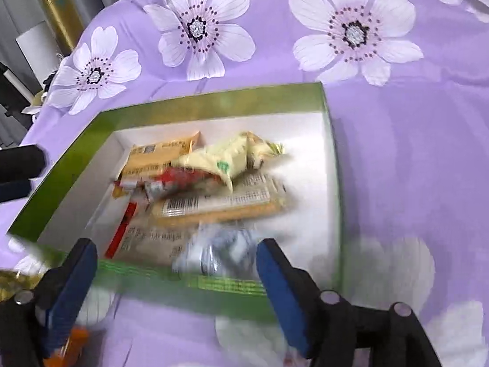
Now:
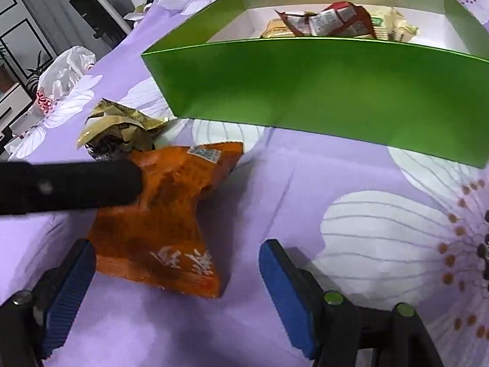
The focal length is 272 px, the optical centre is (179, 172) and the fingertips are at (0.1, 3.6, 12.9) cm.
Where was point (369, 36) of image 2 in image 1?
[215, 184]
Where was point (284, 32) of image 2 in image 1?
[136, 181]
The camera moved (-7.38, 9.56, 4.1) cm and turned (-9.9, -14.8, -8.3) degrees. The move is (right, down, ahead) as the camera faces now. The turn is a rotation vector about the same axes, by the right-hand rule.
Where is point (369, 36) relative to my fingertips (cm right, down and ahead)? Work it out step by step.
Match in image 1: (215, 184)
Lens distortion: too large to triangulate
Estimated depth ≈ 16.0 cm
Right of the camera ≈ 15.5 cm
Down from the camera ≈ -11.1 cm
From the fingertips = (right, down, depth) - fingertips = (15.5, -11.1, 16.0) - (0.1, 3.6, 12.9) = (15.4, -14.7, 3.1) cm
Between the fingers? no
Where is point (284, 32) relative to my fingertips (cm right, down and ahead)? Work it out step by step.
Match in image 1: (136, 181)
Lens distortion: too large to triangulate
Estimated depth ≈ 23.4 cm
Right of the camera ≈ 10.6 cm
Down from the camera ≈ -14.2 cm
From the fingertips = (right, down, depth) - fingertips = (10.6, -14.2, 23.4) - (0.1, 3.6, 12.9) = (10.5, -17.8, 10.5) cm
Between the fingers? no
